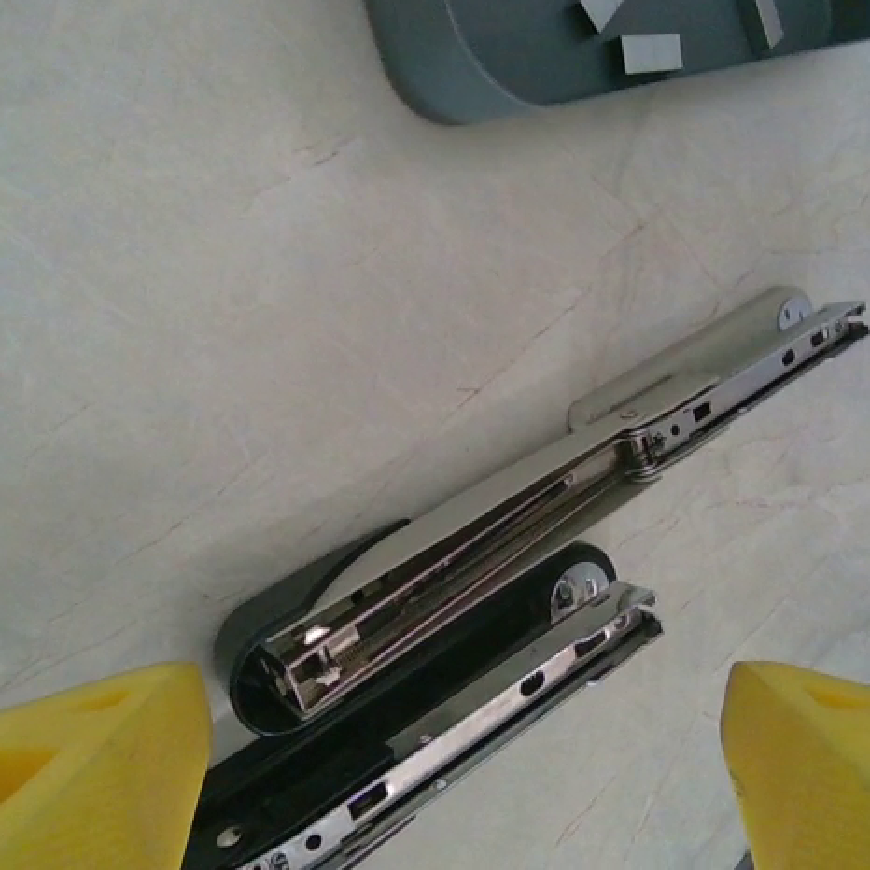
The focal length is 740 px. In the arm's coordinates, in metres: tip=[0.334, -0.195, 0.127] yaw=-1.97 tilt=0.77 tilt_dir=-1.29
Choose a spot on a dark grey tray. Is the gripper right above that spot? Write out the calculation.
Dark grey tray: pixel (538, 43)
Where the gripper would land: (199, 568)
Gap right in the image ≈ 0.104 m
Gap up in the image ≈ 0.156 m
Image right, in the arm's axes = (cos(yaw), sin(yaw)) = (cos(-1.97), sin(-1.97)) = (-0.389, -0.921)
Image up, in the arm's axes = (-sin(yaw), cos(yaw)) = (0.921, -0.389)
Move = gap right × image right + gap up × image up = 0.104 × (-0.389, -0.921) + 0.156 × (0.921, -0.389) = (0.103, -0.156) m
Target = tip + move = (0.334, -0.195) + (0.103, -0.156) = (0.437, -0.351) m
Distance to move = √(0.103² + (-0.156)²) = 0.187 m
Lined up (within 0.02 m)? 0.187 ≥ 0.02, so no
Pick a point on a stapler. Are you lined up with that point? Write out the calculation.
Stapler: pixel (439, 617)
Where the gripper would land: (199, 568)
Gap right in the image ≈ 0.054 m
Gap up in the image ≈ -0.015 m
Image right, in the arm's axes = (cos(yaw), sin(yaw)) = (cos(-1.97), sin(-1.97)) = (-0.389, -0.921)
Image up, in the arm's axes = (-sin(yaw), cos(yaw)) = (0.921, -0.389)
Move = gap right × image right + gap up × image up = 0.054 × (-0.389, -0.921) + (-0.015) × (0.921, -0.389) = (-0.035, -0.044) m
Target = tip + move = (0.334, -0.195) + (-0.035, -0.044) = (0.299, -0.239) m
Distance to move = √((-0.035)² + (-0.044)²) = 0.056 m
Lined up (within 0.02 m)? 0.056 ≥ 0.02, so no
